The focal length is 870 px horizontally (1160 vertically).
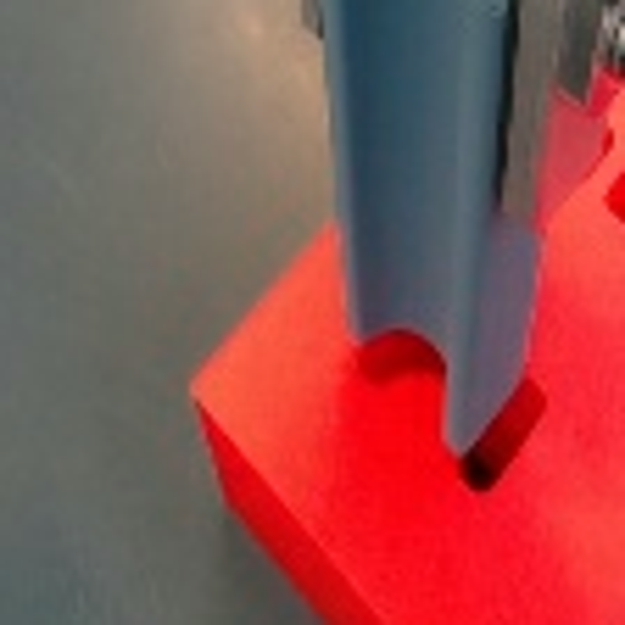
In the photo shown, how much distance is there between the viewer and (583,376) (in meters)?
0.21

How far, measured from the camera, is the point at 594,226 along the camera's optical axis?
22.4 centimetres

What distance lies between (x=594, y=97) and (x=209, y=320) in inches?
7.31

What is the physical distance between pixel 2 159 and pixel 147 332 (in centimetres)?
8.2

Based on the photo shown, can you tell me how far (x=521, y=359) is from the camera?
0.18 meters

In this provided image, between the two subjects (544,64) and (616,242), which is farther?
(616,242)

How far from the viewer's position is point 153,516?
25.7 cm

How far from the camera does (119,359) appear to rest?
0.28 m

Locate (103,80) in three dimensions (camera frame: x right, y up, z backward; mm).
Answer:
(-78, 65, -332)

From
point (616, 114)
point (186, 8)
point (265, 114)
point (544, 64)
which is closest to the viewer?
point (544, 64)

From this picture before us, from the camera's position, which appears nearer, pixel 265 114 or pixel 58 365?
pixel 58 365

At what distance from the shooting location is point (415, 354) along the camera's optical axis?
0.699 ft

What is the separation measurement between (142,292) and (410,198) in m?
0.14

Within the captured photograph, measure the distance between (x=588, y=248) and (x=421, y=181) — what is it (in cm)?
7.6

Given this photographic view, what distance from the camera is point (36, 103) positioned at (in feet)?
1.08

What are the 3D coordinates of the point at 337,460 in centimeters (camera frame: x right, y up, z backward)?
(0.6, -2.5, -20.4)

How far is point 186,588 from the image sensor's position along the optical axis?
24.7cm

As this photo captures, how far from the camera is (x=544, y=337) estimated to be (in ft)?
0.69

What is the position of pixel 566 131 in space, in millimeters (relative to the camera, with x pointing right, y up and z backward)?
(36, 19, -120)

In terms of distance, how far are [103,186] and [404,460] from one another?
15.4 cm

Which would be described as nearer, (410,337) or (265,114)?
(410,337)

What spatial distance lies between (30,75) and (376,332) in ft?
0.63

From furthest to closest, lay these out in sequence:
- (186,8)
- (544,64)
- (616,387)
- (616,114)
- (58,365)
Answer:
(186,8)
(58,365)
(616,114)
(616,387)
(544,64)
